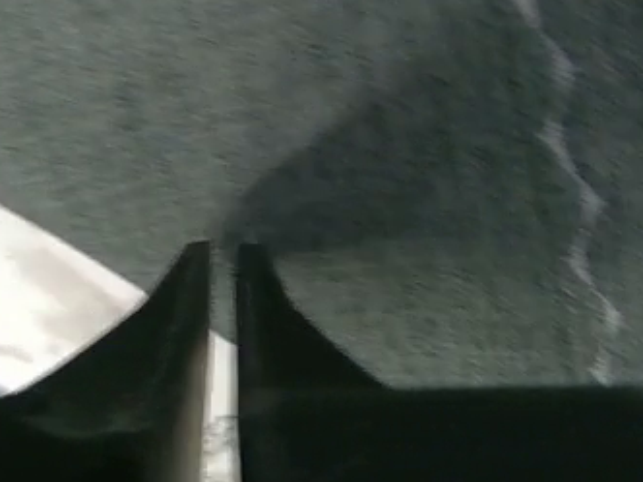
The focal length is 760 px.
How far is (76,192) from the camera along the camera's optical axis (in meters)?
0.163

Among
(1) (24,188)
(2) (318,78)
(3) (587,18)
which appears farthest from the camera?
(1) (24,188)

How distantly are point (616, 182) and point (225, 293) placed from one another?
0.083 meters

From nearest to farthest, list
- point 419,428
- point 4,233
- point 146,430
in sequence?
1. point 419,428
2. point 146,430
3. point 4,233

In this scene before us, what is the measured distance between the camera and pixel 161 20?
129mm

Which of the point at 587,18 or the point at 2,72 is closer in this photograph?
the point at 587,18

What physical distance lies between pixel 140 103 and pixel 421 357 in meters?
0.080

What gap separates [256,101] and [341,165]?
0.020 metres

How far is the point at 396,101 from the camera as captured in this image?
127 millimetres

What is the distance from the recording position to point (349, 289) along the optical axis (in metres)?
0.162

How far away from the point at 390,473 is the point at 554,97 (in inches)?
3.81

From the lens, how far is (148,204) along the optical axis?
0.530 ft

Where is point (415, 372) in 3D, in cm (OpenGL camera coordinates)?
(2.0, -2.8, -17.3)

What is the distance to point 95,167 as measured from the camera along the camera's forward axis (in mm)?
157

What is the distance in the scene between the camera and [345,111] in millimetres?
132

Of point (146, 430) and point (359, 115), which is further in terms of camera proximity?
point (359, 115)

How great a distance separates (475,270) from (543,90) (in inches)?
1.65

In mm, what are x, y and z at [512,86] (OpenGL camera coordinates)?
(29, 24, -119)

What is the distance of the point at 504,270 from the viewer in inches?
5.76

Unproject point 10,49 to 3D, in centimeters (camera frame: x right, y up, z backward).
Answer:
(-6.1, 3.8, -14.2)

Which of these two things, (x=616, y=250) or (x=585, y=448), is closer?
(x=585, y=448)

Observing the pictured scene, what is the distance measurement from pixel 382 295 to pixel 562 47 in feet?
0.218

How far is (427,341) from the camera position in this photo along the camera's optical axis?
6.53 inches
